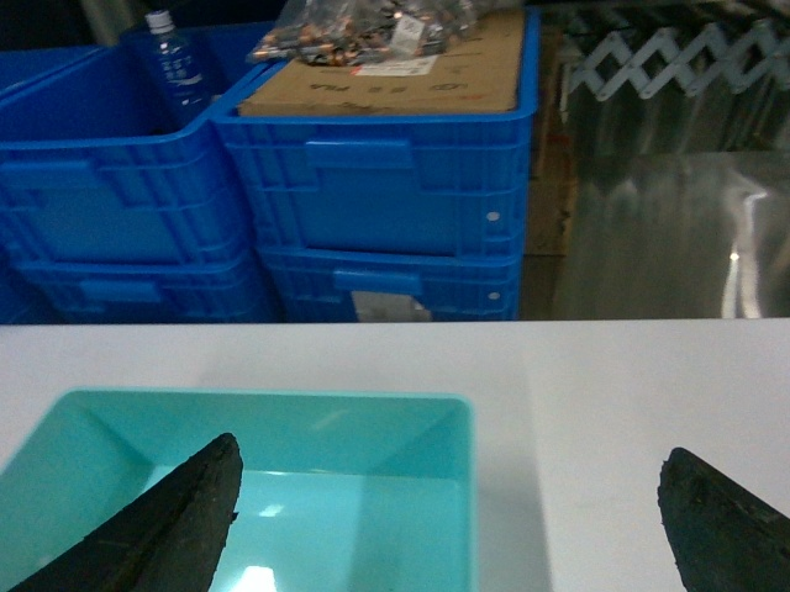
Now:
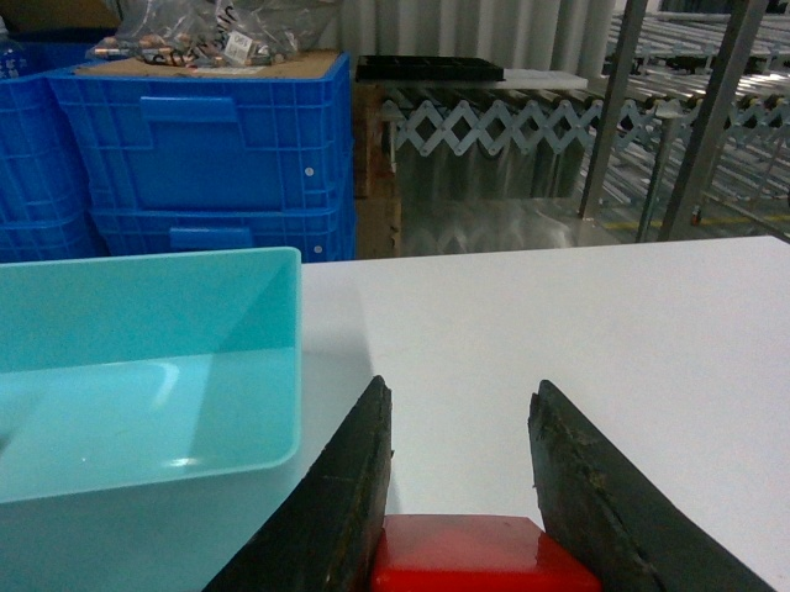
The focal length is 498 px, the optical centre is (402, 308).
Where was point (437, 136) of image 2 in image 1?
[621, 76]
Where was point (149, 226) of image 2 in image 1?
[313, 263]
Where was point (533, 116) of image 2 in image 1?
[760, 42]
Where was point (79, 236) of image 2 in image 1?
[247, 271]
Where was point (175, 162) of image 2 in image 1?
[342, 204]
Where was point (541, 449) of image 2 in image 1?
on the gripper
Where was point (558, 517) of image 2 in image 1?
on the gripper
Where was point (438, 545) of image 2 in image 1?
out of view
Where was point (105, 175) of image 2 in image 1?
[270, 216]
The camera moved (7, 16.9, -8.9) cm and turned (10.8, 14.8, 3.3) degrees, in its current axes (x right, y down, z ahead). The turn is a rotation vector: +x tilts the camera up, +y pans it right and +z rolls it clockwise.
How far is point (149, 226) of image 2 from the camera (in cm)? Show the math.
In image 1: (313, 263)
Lens distortion: small
Corrected for the turn = (313, 263) rotated by (-10.8, -14.8, -3.3) degrees = (170, 367)
Shift in y = 367 − 226 = 141 px
Pixels from centre = 367 − 308 = 59 px
Depth = (focal length × move down − pixels from centre × move ahead) ÷ shift = (498 × 16.9 − 59 × (-8.9)) ÷ 141 = (8416.2 − (-525.1)) ÷ 141 = 8941.3 ÷ 141 = 63.4 cm
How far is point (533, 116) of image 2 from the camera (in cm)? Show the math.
In image 1: (760, 42)
Lens distortion: small
Corrected for the turn = (760, 42) rotated by (-10.8, -14.8, -3.3) degrees = (565, 164)
Shift in y = 164 − 116 = 48 px
Pixels from centre = 164 − 308 = -144 px
Depth = (focal length × move down − pixels from centre × move ahead) ÷ shift = (498 × 16.9 − (-144) × (-8.9)) ÷ 48 = (8416.2 − 1281.6) ÷ 48 = 7134.6 ÷ 48 = 148.6 cm
